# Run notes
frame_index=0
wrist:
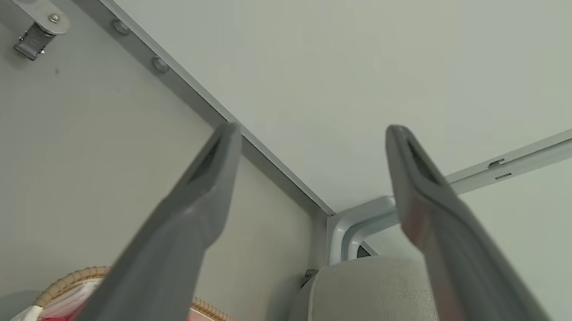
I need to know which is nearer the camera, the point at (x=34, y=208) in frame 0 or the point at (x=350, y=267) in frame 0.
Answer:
the point at (x=34, y=208) in frame 0
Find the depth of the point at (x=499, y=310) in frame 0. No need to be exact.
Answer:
6 cm
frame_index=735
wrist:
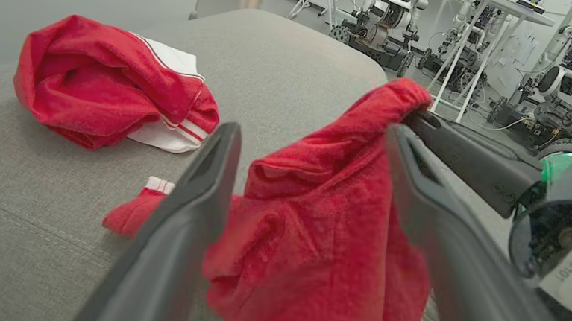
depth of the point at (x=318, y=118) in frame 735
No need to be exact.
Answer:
54 cm
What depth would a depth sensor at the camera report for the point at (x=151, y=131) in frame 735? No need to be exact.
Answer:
36 cm
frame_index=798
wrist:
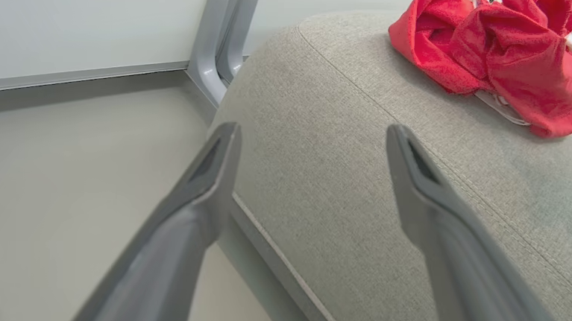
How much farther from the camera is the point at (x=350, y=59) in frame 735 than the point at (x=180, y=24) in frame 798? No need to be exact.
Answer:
30 cm
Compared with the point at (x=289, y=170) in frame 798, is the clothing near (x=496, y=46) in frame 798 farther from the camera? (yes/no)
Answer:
no
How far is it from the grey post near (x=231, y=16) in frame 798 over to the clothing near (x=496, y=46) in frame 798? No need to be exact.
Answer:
49 cm
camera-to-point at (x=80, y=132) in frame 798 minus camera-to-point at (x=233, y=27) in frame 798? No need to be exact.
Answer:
-10 cm
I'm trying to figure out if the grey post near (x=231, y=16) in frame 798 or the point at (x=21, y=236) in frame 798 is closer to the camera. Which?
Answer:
the point at (x=21, y=236) in frame 798
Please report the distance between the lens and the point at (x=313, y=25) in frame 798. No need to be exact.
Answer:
40 cm
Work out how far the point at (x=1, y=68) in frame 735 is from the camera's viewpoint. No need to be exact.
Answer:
40 cm
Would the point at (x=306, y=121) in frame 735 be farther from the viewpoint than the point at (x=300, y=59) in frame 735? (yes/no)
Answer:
no
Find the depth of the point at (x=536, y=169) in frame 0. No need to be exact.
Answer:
77 cm
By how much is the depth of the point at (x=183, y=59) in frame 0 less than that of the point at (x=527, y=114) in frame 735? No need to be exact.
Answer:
174 cm
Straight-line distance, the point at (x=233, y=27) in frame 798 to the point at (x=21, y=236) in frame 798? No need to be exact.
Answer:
47 cm
